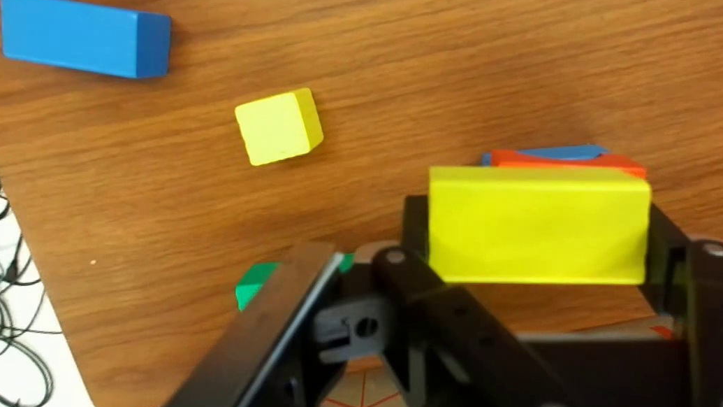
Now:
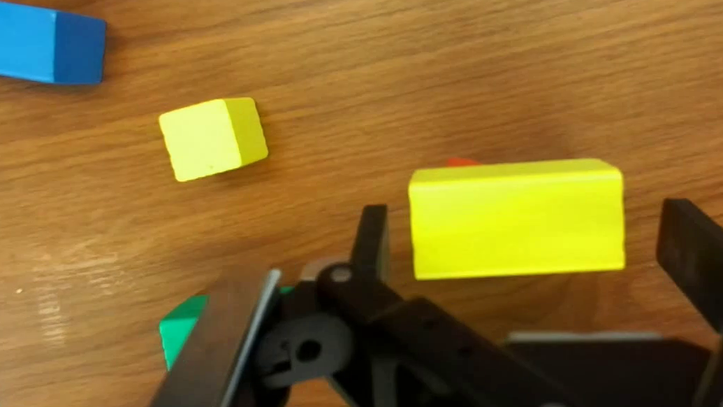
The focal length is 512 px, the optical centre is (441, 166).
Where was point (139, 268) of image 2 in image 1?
[205, 240]
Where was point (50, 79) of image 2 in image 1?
[133, 74]
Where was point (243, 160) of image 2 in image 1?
[310, 147]
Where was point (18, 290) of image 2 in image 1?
[92, 261]
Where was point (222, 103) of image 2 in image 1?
[293, 96]
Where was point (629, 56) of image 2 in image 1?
[645, 52]
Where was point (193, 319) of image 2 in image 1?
[259, 286]
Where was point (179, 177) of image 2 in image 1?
[253, 161]
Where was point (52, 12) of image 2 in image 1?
[132, 13]
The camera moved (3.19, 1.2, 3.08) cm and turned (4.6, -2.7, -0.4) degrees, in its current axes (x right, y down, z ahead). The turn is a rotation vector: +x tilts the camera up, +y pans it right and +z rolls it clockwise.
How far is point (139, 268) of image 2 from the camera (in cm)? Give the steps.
Same point in image 1: (205, 240)
Lens distortion: small
Without the rotation = (205, 240) rotated by (-4.6, 2.7, 0.4) degrees = (230, 279)
Parallax in x = 230 − 139 = 91 px
Pixels from centre = 230 − 441 = -211 px
Depth = (focal length × move right − pixels from centre × move ahead) / parallax = (512 × 3.19 − (-211) × 3.08) / 91 = (1633.28 − (-649.88)) / 91 = 2283.16 / 91 = 25.1 cm
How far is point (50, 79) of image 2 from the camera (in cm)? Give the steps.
Same point in image 1: (133, 74)
Lens distortion: small
Without the rotation = (133, 74) rotated by (-4.6, 2.7, 0.4) degrees = (169, 116)
Parallax in x = 169 − 50 = 119 px
Pixels from centre = 169 − 441 = -272 px
Depth = (focal length × move right − pixels from centre × move ahead) / parallax = (512 × 3.19 − (-272) × 3.08) / 119 = (1633.28 − (-837.76)) / 119 = 2471.04 / 119 = 20.8 cm
